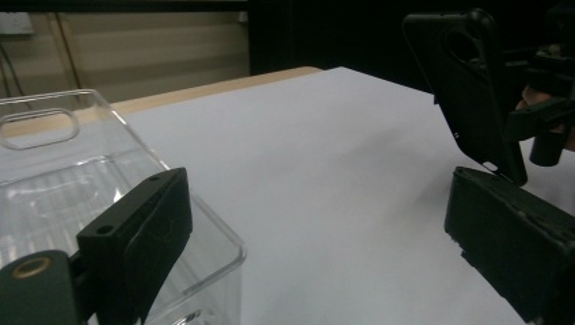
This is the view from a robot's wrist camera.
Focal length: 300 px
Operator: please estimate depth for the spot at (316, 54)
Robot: Roughly 148.9 centimeters
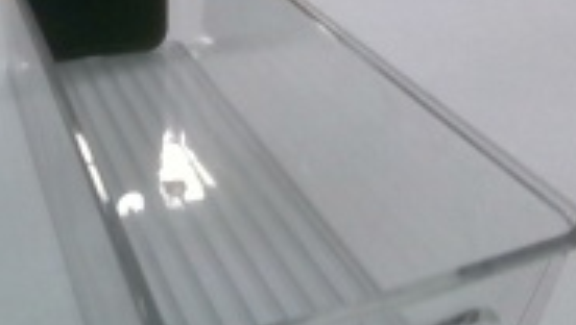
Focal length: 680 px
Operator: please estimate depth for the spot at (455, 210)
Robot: Roughly 19.5 centimeters
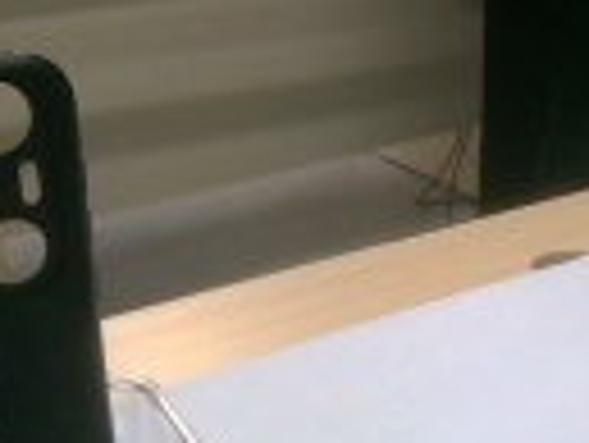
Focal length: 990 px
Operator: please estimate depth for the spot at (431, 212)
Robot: Roughly 231.0 centimeters
